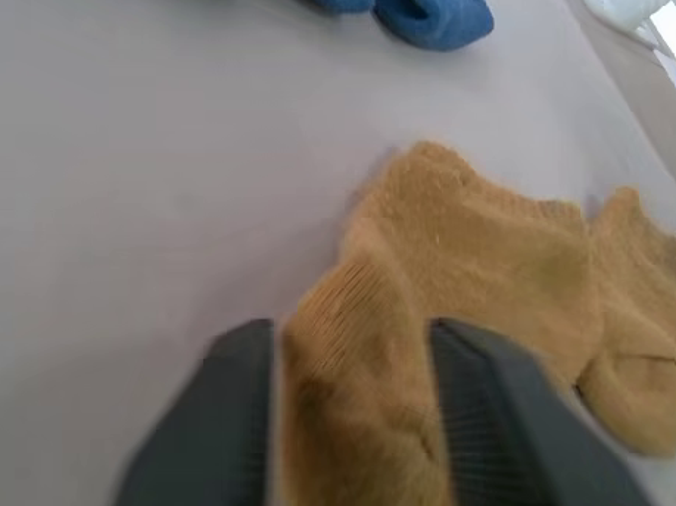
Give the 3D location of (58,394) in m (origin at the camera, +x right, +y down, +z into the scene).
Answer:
(-0.045, 0.023, 0.089)

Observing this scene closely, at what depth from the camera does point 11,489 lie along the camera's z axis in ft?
0.256

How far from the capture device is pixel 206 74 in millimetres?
153

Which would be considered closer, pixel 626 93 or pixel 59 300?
pixel 59 300

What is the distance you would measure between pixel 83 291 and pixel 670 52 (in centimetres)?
63.9

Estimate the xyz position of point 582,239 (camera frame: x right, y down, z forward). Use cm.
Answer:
(8.1, -0.4, 19.8)

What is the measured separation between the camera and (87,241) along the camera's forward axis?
4.16 inches

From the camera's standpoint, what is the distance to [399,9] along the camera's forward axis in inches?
9.46

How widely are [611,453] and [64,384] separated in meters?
0.079

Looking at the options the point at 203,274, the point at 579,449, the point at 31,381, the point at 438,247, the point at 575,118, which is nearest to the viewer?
the point at 579,449

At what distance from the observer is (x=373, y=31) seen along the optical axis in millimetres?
229

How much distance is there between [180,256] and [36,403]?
0.042 meters

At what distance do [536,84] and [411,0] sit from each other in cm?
11.6

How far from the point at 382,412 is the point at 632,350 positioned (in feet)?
0.465

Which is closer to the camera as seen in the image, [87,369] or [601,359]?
[87,369]

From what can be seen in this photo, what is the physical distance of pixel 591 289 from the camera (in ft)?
0.661

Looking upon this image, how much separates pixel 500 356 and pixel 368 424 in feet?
0.106

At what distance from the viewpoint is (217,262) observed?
0.405ft

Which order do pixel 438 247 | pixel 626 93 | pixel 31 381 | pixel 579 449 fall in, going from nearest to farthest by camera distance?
pixel 579 449
pixel 31 381
pixel 438 247
pixel 626 93

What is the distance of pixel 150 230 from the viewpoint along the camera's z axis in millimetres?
116

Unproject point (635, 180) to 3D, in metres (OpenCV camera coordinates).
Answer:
(0.176, -0.043, 0.357)

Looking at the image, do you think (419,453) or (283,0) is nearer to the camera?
(419,453)

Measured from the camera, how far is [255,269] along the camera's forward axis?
130 mm
